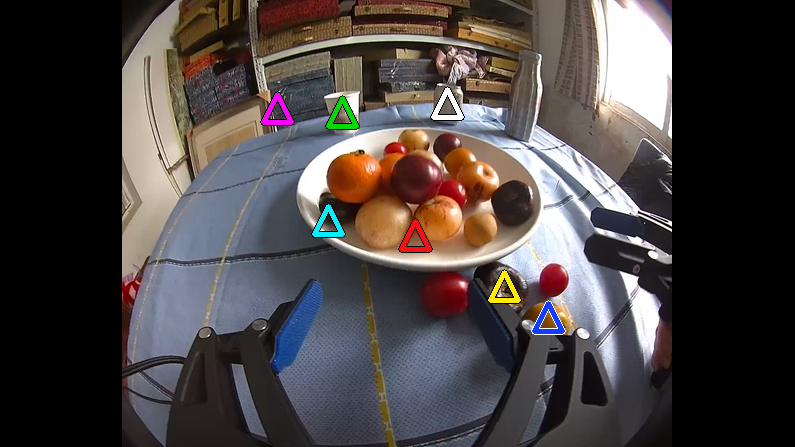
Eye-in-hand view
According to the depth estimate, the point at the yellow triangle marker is 12.6 centimetres from the camera.
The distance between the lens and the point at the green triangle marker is 35.9 centimetres.
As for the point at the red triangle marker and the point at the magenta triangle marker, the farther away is the point at the magenta triangle marker.
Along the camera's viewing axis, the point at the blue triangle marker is 9.3 centimetres out.
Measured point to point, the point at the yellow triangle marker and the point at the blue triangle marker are 4.0 centimetres apart.
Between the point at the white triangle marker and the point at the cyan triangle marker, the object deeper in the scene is the point at the white triangle marker.
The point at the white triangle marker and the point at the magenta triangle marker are 109.5 centimetres apart.
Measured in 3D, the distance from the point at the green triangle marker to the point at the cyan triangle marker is 28.8 centimetres.
